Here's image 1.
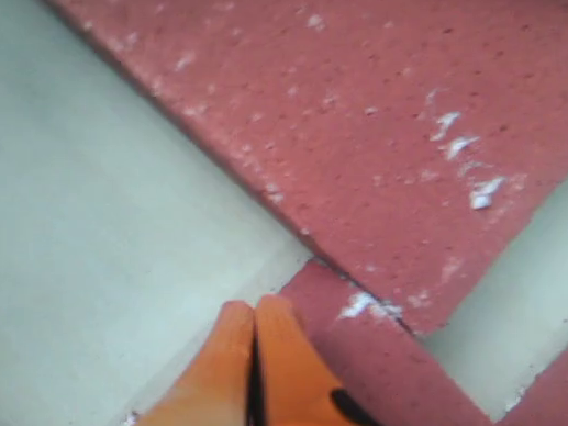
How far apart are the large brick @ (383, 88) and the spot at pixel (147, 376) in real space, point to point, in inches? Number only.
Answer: 5.0
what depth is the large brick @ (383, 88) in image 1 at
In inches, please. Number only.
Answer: 5.9
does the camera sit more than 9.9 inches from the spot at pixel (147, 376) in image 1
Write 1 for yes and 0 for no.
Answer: 0
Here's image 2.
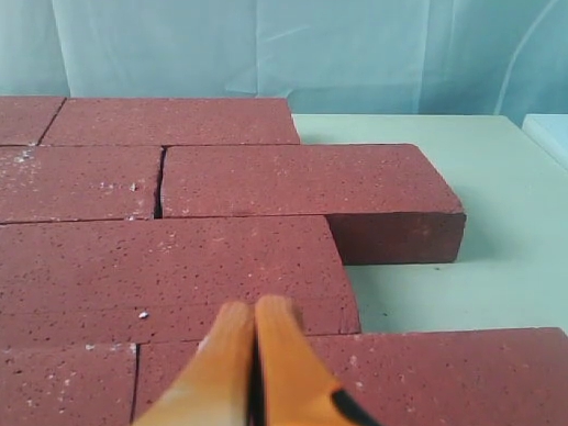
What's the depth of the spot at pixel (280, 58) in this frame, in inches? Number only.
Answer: 27.2
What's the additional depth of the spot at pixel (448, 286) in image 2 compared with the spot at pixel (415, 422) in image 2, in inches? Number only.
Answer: 6.6
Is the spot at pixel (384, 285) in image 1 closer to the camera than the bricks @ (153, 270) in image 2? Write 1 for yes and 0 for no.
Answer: 1
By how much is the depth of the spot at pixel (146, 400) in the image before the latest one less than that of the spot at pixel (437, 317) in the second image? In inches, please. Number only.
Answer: 7.9
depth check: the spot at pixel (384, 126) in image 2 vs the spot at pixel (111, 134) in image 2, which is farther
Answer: spot at pixel (384, 126) in image 2
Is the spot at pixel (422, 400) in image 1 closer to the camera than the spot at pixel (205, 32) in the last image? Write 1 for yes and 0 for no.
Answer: 1
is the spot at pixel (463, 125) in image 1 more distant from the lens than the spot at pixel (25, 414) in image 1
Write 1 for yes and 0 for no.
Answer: 0
